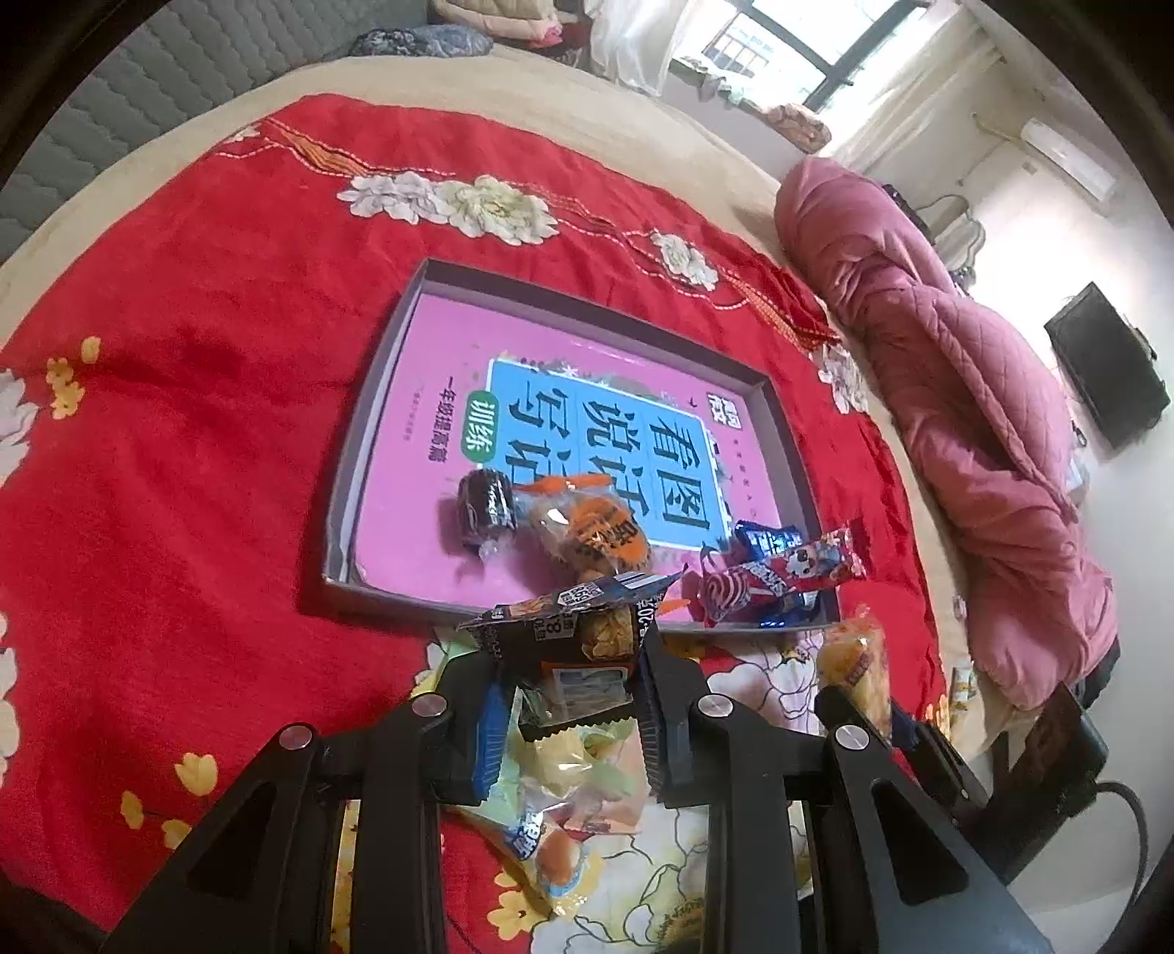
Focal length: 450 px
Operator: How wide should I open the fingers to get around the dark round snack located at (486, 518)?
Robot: To grasp the dark round snack located at (486, 518), the gripper must open about 25mm.
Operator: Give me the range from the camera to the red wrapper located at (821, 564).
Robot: The range from the camera to the red wrapper located at (821, 564) is 231mm.
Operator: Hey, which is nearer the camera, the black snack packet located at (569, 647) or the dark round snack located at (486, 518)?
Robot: Of the black snack packet located at (569, 647) and the dark round snack located at (486, 518), the one in front from the camera's view is the black snack packet.
